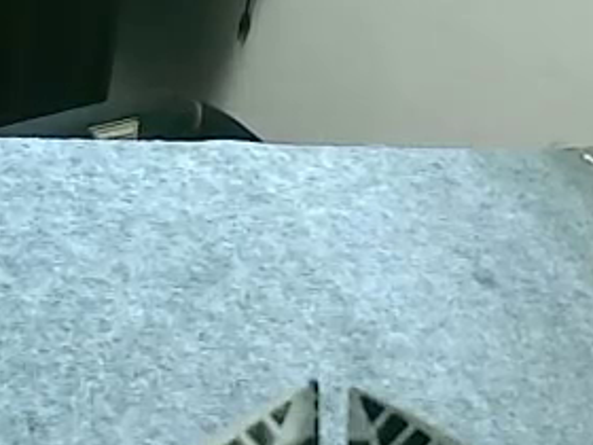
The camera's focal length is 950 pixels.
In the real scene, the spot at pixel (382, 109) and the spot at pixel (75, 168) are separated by 61.1 cm, point to point.
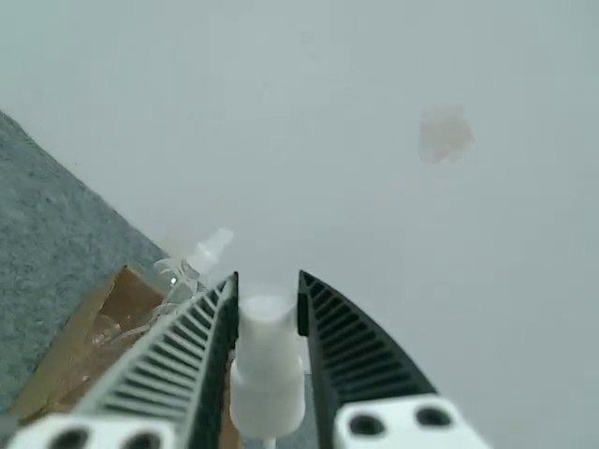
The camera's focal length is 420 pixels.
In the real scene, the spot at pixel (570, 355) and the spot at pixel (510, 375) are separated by 9.7 cm, point to point.
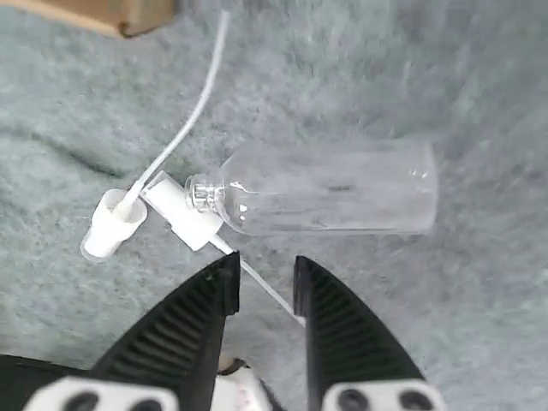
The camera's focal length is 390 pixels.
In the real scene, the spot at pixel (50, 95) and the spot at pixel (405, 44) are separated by 17.0 cm, point to point.
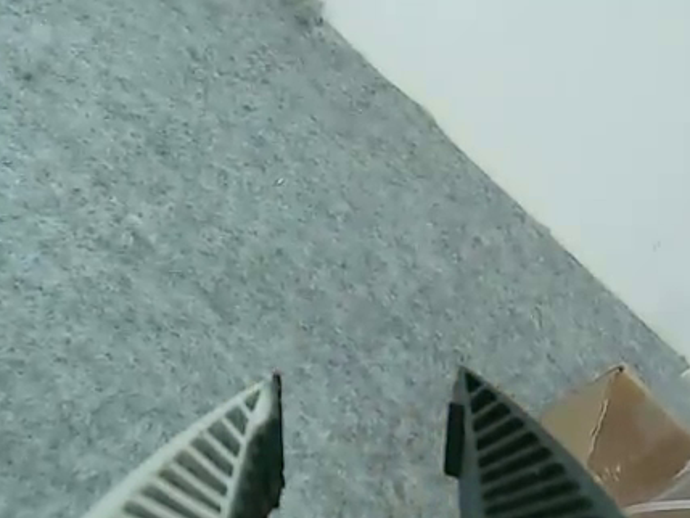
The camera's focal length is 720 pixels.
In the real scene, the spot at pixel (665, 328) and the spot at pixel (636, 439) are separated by 19.2 cm, point to point.
